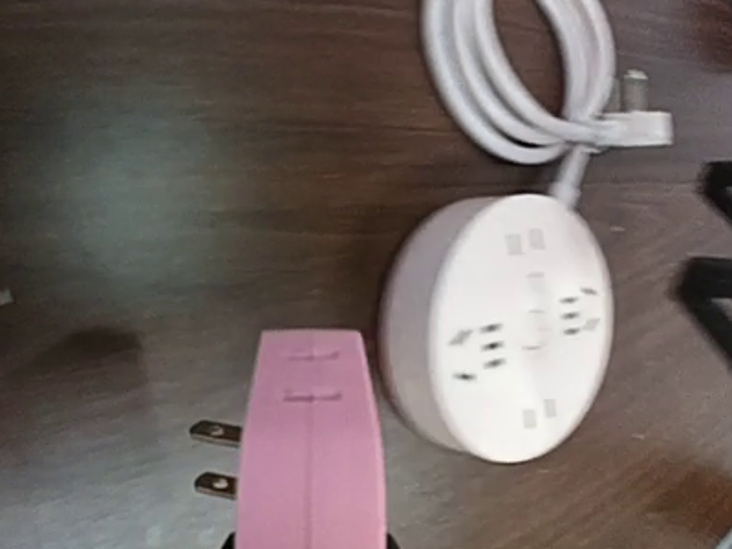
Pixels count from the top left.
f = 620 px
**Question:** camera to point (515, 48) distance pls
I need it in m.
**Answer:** Approx. 0.261 m.

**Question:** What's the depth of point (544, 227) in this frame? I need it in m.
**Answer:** Approx. 0.226 m.

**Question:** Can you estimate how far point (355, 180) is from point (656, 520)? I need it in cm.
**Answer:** Approx. 30.2 cm.

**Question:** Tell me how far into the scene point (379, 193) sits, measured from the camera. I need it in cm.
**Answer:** Approx. 21.9 cm.

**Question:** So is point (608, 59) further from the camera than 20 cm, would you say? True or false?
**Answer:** True.

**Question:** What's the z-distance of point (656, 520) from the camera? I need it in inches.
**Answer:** Approx. 13.7 in.

